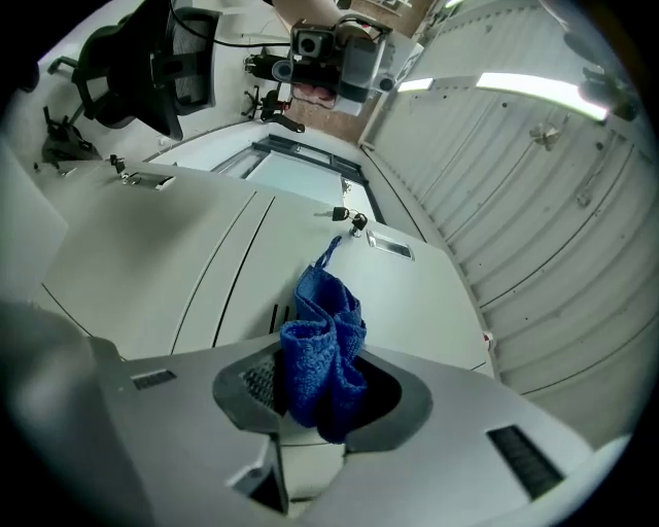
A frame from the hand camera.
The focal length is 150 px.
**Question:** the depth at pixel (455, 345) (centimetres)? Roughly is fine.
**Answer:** 18 cm.

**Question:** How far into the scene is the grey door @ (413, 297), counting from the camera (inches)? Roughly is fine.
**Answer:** 8 in.

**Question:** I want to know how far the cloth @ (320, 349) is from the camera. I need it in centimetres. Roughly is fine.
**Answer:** 6 cm.

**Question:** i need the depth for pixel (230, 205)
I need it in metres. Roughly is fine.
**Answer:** 0.19 m.

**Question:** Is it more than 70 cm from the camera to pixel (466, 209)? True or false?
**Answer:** True.

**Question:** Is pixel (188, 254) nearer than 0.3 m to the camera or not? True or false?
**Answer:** True.

